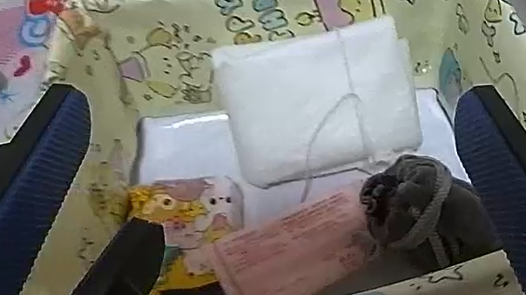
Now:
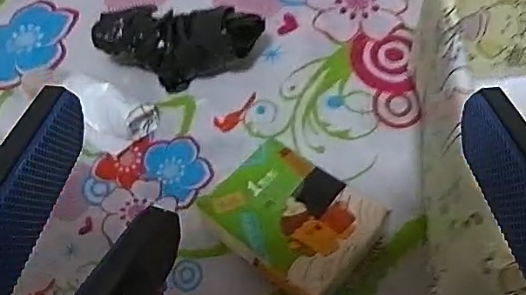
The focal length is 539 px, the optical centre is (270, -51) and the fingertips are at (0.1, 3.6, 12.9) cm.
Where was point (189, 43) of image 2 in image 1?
out of view
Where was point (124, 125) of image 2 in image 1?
out of view
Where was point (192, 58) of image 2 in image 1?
out of view
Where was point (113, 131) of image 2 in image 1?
out of view
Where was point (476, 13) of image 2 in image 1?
[131, 58]
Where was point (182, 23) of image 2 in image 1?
out of view
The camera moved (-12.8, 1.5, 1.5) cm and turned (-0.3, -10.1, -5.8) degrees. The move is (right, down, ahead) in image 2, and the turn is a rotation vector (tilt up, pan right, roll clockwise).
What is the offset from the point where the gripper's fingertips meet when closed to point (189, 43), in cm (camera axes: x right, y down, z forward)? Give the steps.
Match in image 1: out of view, so can't triangulate
Depth ≈ 30.6 cm
Right of the camera = (x − centre x) × depth ÷ focal length = (189 − 270) × 30.6 ÷ 539 = -4.6 cm
Down from the camera = (y − centre y) × depth ÷ focal length = (43 − (-51)) × 30.6 ÷ 539 = 5.3 cm
Offset = (right, down, depth) − fingertips = (-4.6, 5.3, 30.6) − (0.1, 3.6, 12.9) = (-4.7, 1.7, 17.7) cm
Between the fingers? no
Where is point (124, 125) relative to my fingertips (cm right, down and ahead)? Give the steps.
Match in image 1: out of view, so can't triangulate
Depth ≈ 27.3 cm
Right of the camera ≈ -7.9 cm
Down from the camera ≈ 9.6 cm
Offset = (right, down, depth) − fingertips = (-7.9, 9.6, 27.3) − (0.1, 3.6, 12.9) = (-8.0, 6.0, 14.4) cm
Between the fingers? no
